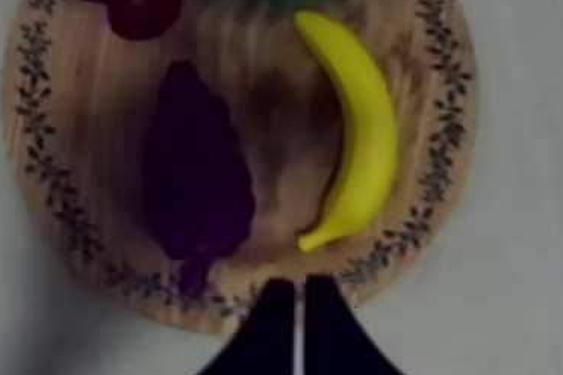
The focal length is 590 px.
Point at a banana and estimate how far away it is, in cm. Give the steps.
Location: (359, 130)
Endpoints: (345, 28), (349, 235)
Apparent span = √((349 − 345)² + (235 − 28)²) = 207 px
Actual span ≈ 12.3 cm
Distance = focal length × actual span / apparent span = 590 × 12.3 / 207 = 35.1 cm
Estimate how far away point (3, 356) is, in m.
0.326
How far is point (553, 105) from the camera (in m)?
0.405
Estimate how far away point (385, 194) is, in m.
0.348
